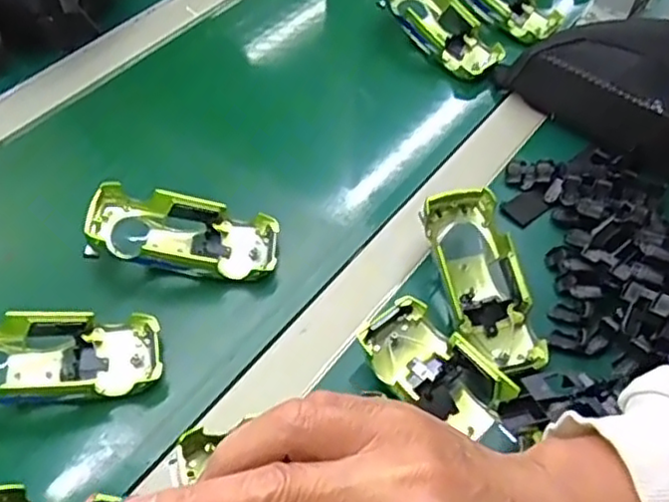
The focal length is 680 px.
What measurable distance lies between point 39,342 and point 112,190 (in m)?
0.117

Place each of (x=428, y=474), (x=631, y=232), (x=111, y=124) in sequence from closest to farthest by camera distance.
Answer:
(x=428, y=474) < (x=631, y=232) < (x=111, y=124)

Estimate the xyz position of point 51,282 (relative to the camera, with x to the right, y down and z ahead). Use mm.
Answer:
(-206, 23, 492)

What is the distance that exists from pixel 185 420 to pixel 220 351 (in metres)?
0.054

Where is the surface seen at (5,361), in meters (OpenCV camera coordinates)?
(-0.211, 0.070, 0.434)

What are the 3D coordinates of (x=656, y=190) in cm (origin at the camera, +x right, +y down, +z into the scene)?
(25.9, -4.8, 54.4)

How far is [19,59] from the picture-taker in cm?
63.1

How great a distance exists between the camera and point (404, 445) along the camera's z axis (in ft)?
0.753

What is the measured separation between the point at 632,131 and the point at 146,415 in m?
0.430

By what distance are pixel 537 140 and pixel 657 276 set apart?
0.589 ft

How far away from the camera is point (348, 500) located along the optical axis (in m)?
0.214

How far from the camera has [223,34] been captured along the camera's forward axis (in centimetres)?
66.8

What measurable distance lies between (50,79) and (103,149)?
96mm

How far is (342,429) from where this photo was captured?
0.748 feet

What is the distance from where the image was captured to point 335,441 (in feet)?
0.745

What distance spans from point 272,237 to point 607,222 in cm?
24.2

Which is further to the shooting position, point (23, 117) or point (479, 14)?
point (479, 14)

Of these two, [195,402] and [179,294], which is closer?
[195,402]

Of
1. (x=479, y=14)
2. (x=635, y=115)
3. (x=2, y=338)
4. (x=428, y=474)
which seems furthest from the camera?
(x=479, y=14)

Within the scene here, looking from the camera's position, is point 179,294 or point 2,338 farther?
point 179,294

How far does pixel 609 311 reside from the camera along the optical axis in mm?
463

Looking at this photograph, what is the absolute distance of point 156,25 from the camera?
2.233ft

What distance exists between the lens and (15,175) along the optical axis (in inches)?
21.96
